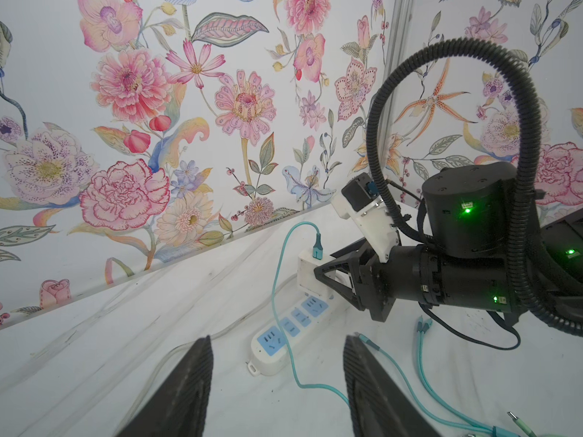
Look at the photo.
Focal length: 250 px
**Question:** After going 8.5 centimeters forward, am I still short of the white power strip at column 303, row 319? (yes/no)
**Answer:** yes

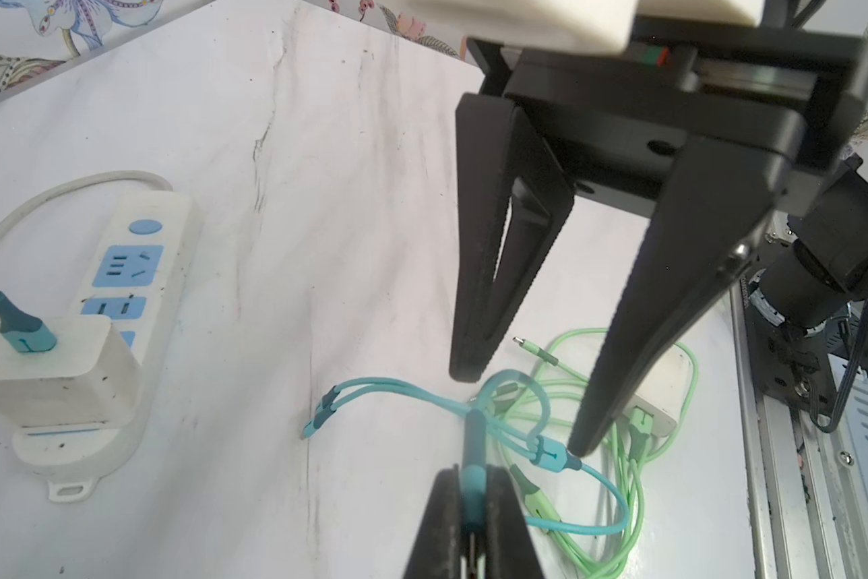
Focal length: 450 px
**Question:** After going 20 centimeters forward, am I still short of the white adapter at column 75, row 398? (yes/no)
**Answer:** no

